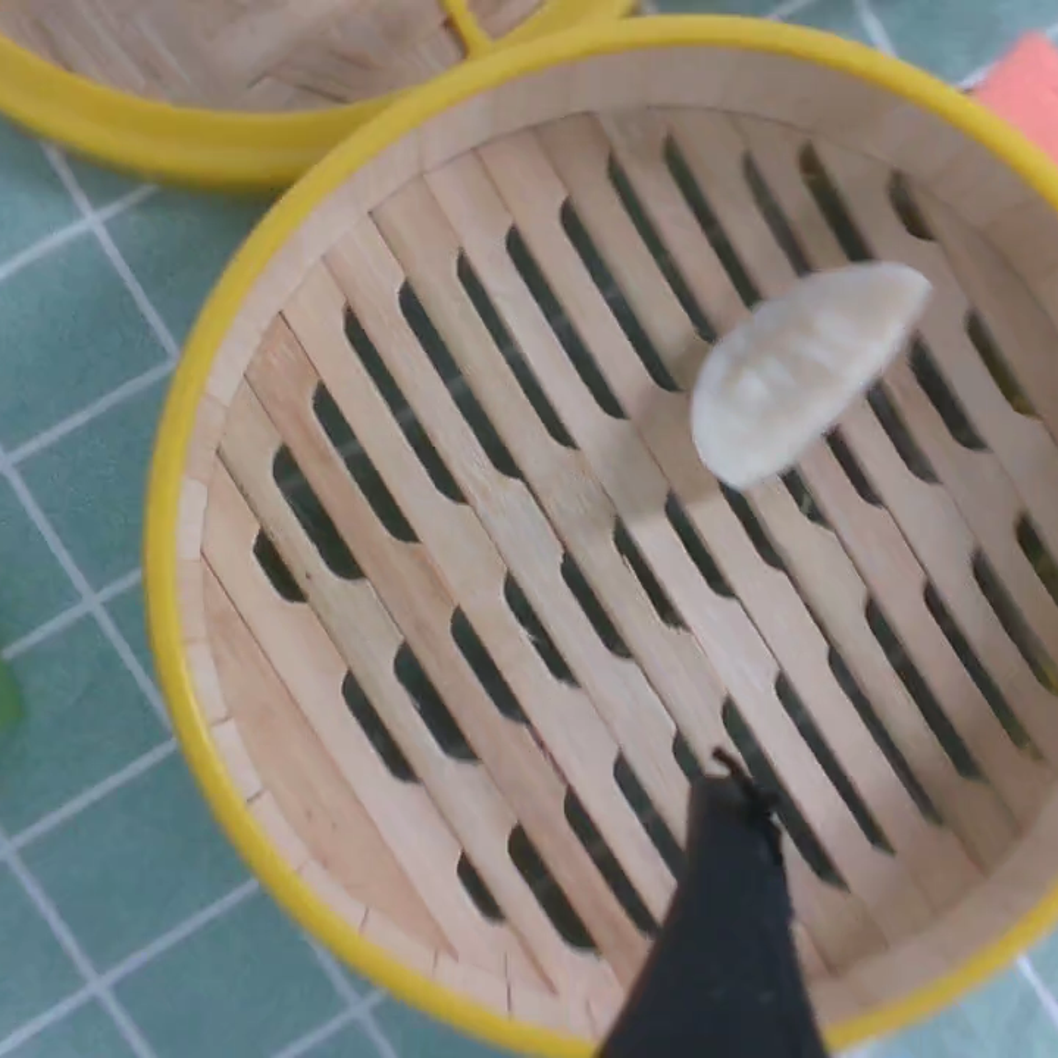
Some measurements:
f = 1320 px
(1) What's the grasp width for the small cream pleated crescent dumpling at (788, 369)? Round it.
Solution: 3 centimetres
